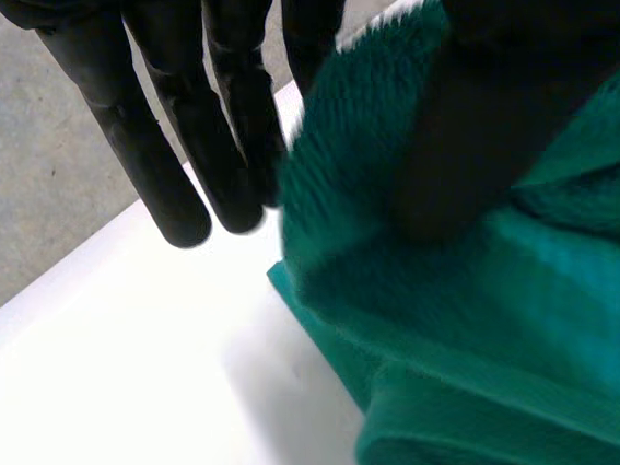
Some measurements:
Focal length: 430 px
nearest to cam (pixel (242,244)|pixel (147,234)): pixel (242,244)
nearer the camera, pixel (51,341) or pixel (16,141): pixel (51,341)
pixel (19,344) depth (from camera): 436 mm
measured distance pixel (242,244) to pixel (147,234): 195 mm
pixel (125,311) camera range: 365 mm
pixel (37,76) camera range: 553 mm
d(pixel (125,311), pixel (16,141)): 352 mm
